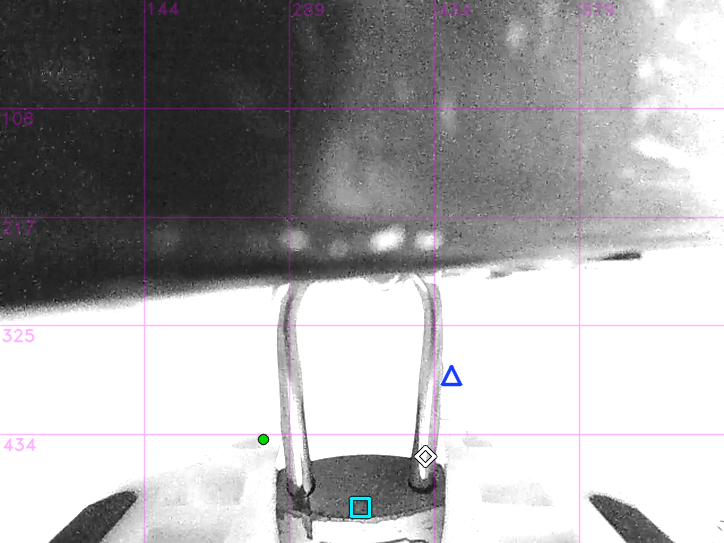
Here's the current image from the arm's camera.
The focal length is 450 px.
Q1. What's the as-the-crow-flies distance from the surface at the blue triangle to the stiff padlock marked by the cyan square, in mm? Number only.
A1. 105

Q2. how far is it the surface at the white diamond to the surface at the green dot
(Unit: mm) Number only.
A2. 29

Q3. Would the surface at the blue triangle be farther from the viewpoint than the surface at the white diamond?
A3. yes

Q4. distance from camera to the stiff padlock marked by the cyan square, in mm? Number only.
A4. 74

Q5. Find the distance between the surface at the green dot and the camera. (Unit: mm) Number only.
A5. 80

